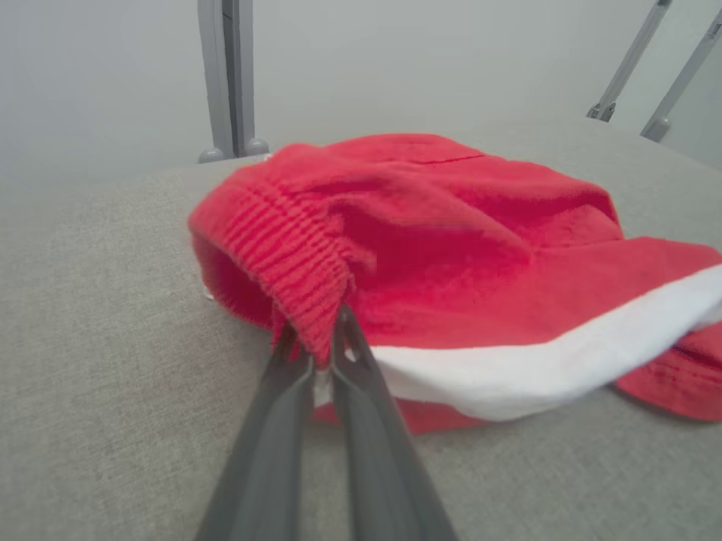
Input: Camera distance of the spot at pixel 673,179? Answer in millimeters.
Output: 384 millimeters
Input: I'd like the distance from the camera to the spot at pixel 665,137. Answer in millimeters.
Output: 982 millimeters
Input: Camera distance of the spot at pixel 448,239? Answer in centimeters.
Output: 13.6 centimeters
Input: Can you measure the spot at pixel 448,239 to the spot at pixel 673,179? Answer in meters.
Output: 0.381 meters
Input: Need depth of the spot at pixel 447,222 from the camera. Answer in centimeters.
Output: 13.3 centimeters
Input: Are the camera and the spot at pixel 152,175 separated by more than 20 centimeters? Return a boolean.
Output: true
